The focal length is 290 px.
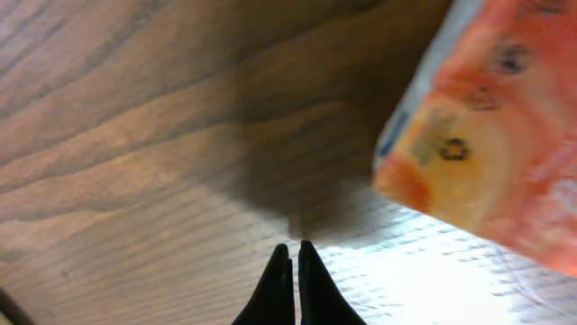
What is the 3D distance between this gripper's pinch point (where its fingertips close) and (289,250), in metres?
0.012

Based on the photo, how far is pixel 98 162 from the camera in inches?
4.45

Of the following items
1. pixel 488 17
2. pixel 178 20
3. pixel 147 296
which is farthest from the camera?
pixel 147 296

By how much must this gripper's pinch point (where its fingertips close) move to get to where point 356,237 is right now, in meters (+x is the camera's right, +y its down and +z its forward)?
(0.024, -0.009, 0.003)

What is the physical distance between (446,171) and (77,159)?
0.432ft

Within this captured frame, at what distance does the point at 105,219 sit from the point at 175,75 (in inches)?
2.87

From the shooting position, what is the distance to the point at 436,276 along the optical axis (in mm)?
95

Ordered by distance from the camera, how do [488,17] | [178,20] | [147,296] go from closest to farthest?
[488,17]
[178,20]
[147,296]

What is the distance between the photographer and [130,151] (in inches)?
4.22

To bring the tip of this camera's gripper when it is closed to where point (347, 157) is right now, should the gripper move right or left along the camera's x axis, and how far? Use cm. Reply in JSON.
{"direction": "right", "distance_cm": 1.9}

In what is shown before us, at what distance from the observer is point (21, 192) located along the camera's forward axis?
5.18 inches

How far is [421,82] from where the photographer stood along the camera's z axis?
0.246 ft

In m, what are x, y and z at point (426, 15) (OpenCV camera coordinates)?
(0.036, -0.037, 0.073)

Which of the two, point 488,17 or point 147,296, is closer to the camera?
point 488,17

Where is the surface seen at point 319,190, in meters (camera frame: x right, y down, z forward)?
(0.011, 0.010, 0.095)

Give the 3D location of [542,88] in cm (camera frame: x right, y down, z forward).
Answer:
(5.8, -1.7, 6.6)

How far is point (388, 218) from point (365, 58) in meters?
0.049

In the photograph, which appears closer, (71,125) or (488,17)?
(488,17)

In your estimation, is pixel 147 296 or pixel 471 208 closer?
pixel 471 208

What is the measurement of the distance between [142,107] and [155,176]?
0.025 m

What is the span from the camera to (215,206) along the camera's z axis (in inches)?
4.18

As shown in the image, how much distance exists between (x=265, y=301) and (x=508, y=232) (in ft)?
0.220

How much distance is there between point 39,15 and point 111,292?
11.9 centimetres

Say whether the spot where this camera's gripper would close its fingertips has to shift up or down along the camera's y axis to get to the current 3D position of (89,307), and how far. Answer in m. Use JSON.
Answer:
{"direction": "down", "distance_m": 0.040}

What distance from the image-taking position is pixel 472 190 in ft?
0.249

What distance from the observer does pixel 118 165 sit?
11.1 cm

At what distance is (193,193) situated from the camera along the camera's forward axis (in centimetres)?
10.6
